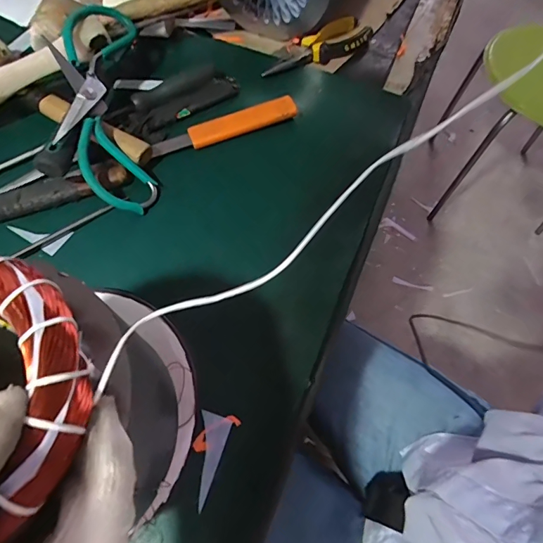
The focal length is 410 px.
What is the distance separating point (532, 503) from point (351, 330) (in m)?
0.341

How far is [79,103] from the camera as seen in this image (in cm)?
38.9

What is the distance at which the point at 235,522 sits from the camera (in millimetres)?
339

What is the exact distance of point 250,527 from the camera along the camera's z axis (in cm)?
34.6

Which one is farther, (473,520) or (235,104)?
(235,104)

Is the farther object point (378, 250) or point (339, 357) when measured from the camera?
point (378, 250)

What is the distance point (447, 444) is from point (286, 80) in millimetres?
463

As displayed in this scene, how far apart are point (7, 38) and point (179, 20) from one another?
0.709 feet

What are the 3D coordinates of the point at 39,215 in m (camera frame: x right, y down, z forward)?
(-0.226, -0.054, 0.399)

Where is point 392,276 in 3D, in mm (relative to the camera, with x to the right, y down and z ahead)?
(370, 14, 1250)

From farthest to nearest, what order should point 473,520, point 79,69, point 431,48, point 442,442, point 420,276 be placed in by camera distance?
point 420,276, point 431,48, point 442,442, point 79,69, point 473,520

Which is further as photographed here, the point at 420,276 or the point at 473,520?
the point at 420,276

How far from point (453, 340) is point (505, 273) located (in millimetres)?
292

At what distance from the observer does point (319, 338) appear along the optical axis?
36.2 centimetres

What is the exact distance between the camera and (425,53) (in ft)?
1.741

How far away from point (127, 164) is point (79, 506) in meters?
0.329

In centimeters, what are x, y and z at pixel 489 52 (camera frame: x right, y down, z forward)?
(58.0, -58.3, 109.2)

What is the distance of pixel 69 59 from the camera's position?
401 millimetres

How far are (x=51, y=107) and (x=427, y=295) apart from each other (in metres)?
1.097

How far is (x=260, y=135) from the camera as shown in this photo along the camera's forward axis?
1.517ft

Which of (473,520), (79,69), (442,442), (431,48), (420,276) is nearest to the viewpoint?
(473,520)

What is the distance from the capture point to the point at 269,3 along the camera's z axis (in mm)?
494

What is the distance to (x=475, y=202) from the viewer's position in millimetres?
1415
